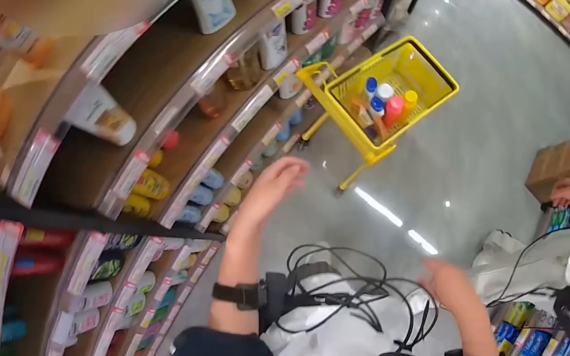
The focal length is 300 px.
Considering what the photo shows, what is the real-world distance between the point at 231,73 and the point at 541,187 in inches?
61.19

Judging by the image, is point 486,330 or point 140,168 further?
point 140,168

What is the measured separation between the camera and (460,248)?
1.323 metres

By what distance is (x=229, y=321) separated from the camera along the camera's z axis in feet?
1.139

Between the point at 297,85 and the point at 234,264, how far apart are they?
78.4cm

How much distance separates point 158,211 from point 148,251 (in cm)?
11.3

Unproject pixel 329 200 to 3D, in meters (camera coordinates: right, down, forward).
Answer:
(0.207, 0.102, 1.375)

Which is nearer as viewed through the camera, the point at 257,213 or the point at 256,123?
the point at 257,213

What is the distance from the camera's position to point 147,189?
64.2 centimetres

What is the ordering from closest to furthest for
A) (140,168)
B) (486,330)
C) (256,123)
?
(486,330) → (140,168) → (256,123)

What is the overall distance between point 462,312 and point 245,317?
314 mm

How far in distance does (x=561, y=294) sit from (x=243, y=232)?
0.725 metres

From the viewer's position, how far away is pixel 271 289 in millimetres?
424

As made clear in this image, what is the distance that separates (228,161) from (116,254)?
0.486 meters

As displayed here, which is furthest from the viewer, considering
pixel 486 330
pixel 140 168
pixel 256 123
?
pixel 256 123

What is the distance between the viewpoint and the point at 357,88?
1.023 meters

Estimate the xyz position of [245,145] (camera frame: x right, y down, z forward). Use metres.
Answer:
(-0.137, -0.110, 1.016)

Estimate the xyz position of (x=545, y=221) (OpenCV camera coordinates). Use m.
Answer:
(1.514, 0.224, 1.248)

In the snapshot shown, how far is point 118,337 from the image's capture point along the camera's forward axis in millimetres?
949

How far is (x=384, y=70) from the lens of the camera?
1.038 m

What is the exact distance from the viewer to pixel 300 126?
136.4cm

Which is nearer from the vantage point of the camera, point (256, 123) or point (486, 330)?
point (486, 330)

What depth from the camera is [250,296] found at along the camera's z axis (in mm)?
372
